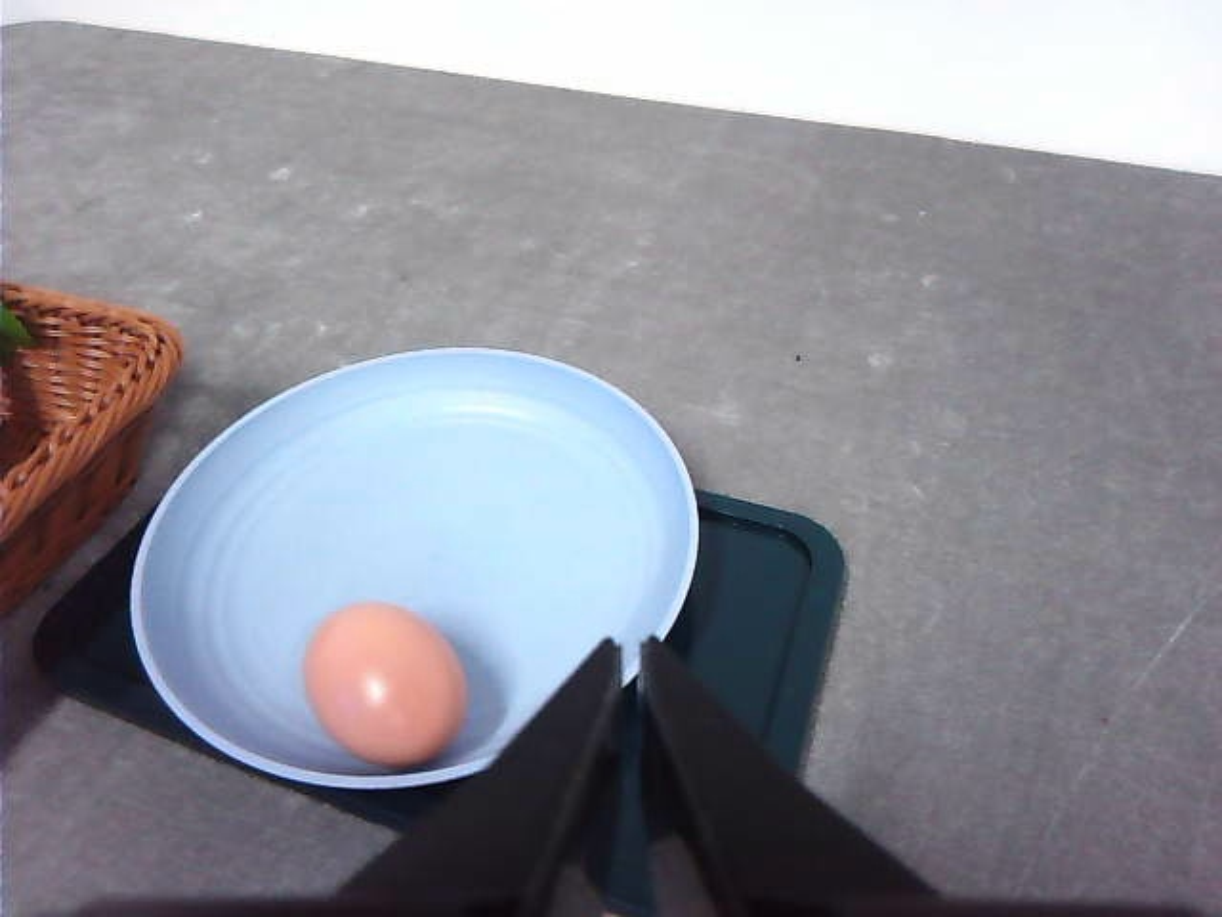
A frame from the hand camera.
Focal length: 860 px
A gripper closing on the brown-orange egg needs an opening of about 5.4 cm.
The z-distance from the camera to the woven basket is 37.4 cm.
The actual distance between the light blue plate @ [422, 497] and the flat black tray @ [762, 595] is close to 14.3 cm.
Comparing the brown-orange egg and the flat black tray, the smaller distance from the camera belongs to the brown-orange egg.
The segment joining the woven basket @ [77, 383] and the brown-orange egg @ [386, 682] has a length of 22.8 cm.
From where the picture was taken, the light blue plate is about 35.6 cm away.
